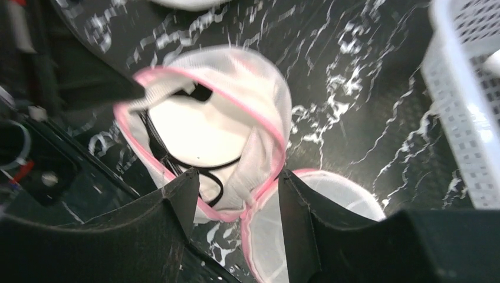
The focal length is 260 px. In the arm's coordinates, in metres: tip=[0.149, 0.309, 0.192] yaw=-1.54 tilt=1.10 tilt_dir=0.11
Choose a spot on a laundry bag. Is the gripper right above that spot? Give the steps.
Laundry bag: at (209, 122)
Spot straight below the gripper: (259, 185)
Offset right in the picture ≈ -0.050 m
Offset up in the picture ≈ 0.066 m
Picture right, in the arm's axes = (cos(yaw), sin(yaw)) = (cos(-1.54), sin(-1.54)) = (0.031, -1.000)
Picture up, in the arm's axes = (-sin(yaw), cos(yaw)) = (1.000, 0.031)
Move = offset right × picture right + offset up × picture up = -0.050 × (0.031, -1.000) + 0.066 × (1.000, 0.031) = (0.064, 0.052) m
Target = tip + move = (0.149, 0.309) + (0.064, 0.052) = (0.213, 0.361) m
Length of the move = √(0.064² + 0.052²) = 0.082 m
Lined up (within 0.02 m)? 0.082 ≥ 0.02, so no
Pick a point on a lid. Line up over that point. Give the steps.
Lid: at (263, 242)
Spot straight below the gripper: (259, 185)
Offset right in the picture ≈ -0.002 m
Offset up in the picture ≈ -0.061 m
Picture right, in the arm's axes = (cos(yaw), sin(yaw)) = (cos(-1.54), sin(-1.54)) = (0.031, -1.000)
Picture up, in the arm's axes = (-sin(yaw), cos(yaw)) = (1.000, 0.031)
Move = offset right × picture right + offset up × picture up = -0.002 × (0.031, -1.000) + (-0.061) × (1.000, 0.031) = (-0.061, 0.000) m
Target = tip + move = (0.149, 0.309) + (-0.061, 0.000) = (0.088, 0.309) m
Length of the move = √((-0.061)² + 0.000²) = 0.061 m
Lined up before the move (within 0.02 m)? 0.061 ≥ 0.02, so no
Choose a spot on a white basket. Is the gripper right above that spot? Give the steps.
White basket: at (462, 85)
Spot straight below the gripper: (259, 185)
Offset right in the picture ≈ 0.172 m
Offset up in the picture ≈ 0.073 m
Picture right, in the arm's axes = (cos(yaw), sin(yaw)) = (cos(-1.54), sin(-1.54)) = (0.031, -1.000)
Picture up, in the arm's axes = (-sin(yaw), cos(yaw)) = (1.000, 0.031)
Move = offset right × picture right + offset up × picture up = 0.172 × (0.031, -1.000) + 0.073 × (1.000, 0.031) = (0.078, -0.170) m
Target = tip + move = (0.149, 0.309) + (0.078, -0.170) = (0.227, 0.139) m
Length of the move = √(0.078² + (-0.170)²) = 0.187 m
Lined up (within 0.02 m)? 0.187 ≥ 0.02, so no
